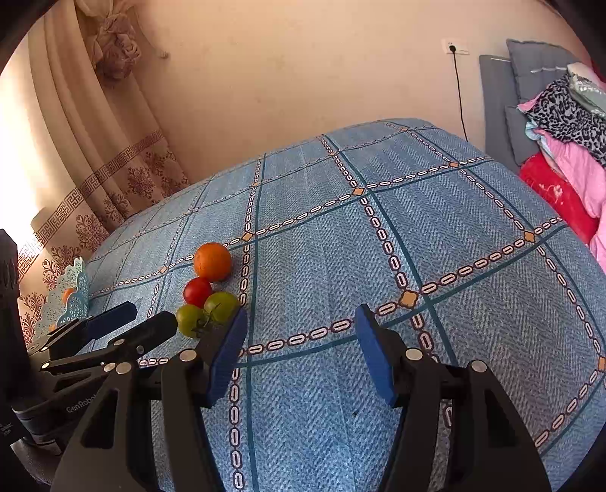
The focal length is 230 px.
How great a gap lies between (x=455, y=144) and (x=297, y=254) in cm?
26.6

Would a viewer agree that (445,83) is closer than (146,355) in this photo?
No

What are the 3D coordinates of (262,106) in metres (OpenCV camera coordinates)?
(-0.171, -0.633, 0.884)

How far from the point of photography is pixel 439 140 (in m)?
0.26

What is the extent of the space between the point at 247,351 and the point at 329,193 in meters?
0.18

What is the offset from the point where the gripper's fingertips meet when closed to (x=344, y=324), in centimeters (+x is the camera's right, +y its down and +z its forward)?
(2.7, 1.2, 1.6)

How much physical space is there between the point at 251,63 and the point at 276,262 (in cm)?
98.7

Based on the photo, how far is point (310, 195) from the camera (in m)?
0.26

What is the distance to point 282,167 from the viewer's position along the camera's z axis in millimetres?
364

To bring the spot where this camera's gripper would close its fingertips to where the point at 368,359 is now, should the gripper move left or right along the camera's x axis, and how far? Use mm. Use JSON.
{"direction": "right", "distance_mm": 28}

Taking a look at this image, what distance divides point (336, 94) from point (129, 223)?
94.5cm

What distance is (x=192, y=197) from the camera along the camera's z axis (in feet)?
1.34

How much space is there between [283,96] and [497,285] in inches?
40.97

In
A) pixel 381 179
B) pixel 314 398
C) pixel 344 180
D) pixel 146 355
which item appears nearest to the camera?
pixel 314 398

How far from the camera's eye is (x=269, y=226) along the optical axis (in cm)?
24.9

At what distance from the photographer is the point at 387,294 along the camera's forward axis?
14.8 cm

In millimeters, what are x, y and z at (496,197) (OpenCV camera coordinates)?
(190, -50, 163)

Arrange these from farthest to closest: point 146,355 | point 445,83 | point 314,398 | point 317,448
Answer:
point 445,83
point 146,355
point 314,398
point 317,448

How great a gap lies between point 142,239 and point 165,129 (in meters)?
0.86

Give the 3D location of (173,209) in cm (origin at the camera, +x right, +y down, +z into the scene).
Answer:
(-24.7, -7.8, 40.0)

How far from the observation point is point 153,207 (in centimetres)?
49.4

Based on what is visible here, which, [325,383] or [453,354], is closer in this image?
[453,354]

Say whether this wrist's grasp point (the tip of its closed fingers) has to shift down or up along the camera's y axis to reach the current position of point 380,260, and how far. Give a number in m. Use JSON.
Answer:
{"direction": "up", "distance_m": 0.028}

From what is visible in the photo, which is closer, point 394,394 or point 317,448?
point 394,394

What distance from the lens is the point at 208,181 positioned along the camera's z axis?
457 millimetres

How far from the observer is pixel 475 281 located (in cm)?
12.4

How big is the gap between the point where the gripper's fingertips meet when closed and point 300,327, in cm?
3.1
